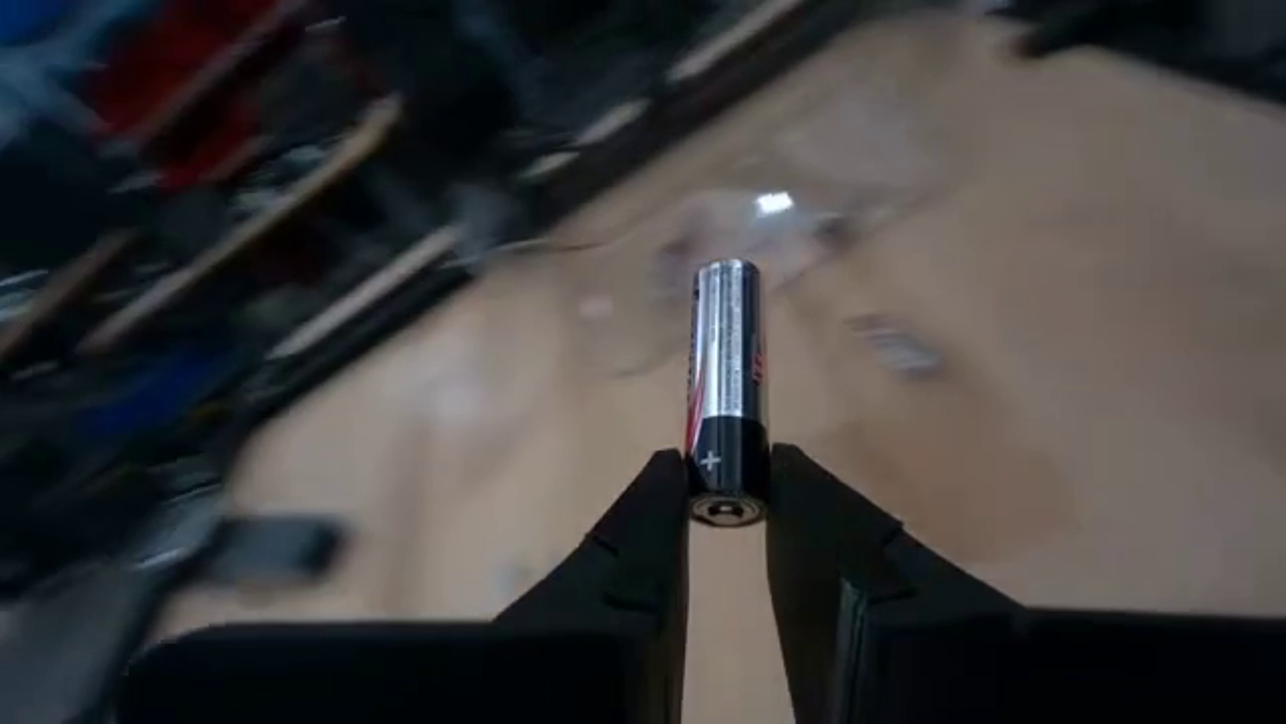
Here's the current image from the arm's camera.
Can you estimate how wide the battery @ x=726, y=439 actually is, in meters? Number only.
0.012
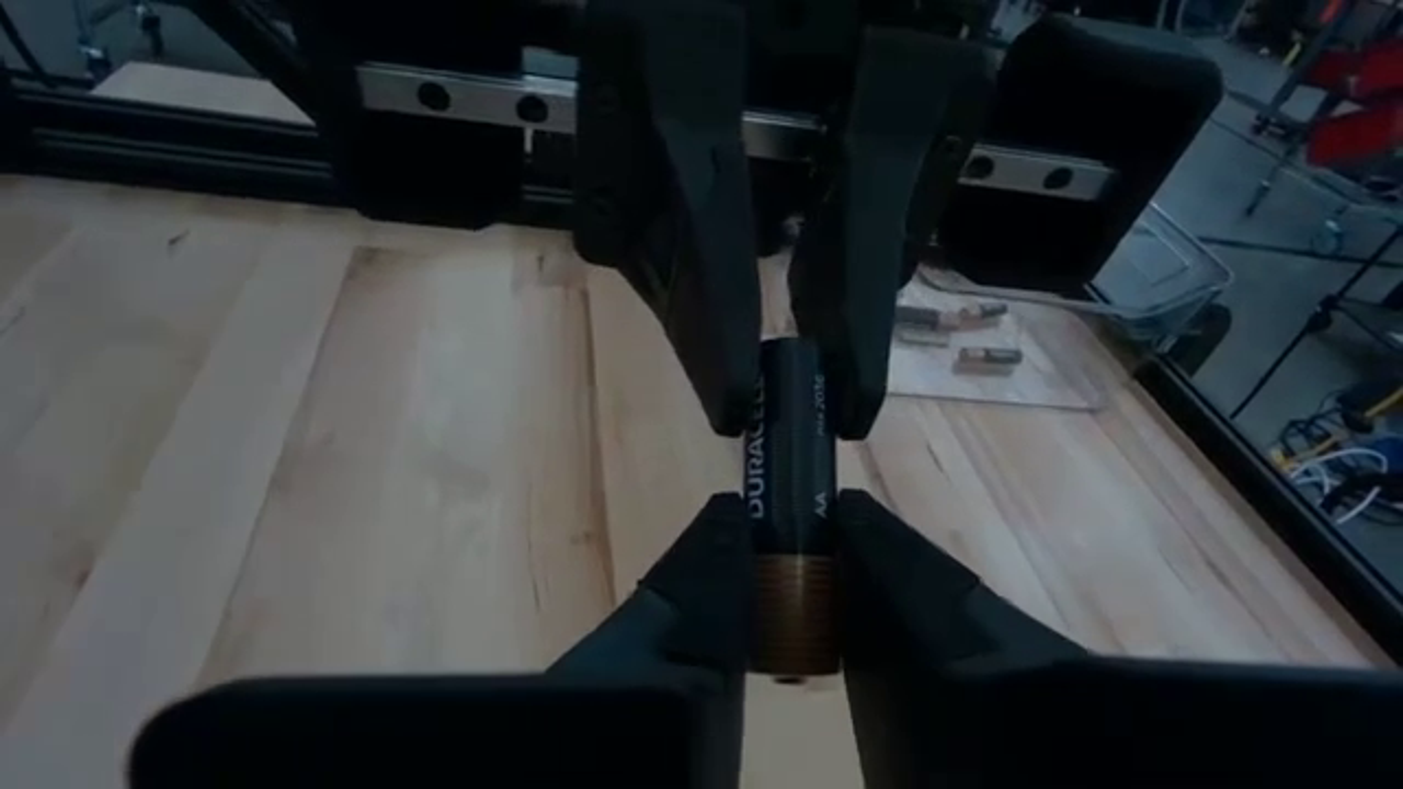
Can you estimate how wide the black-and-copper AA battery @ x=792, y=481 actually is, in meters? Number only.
0.011
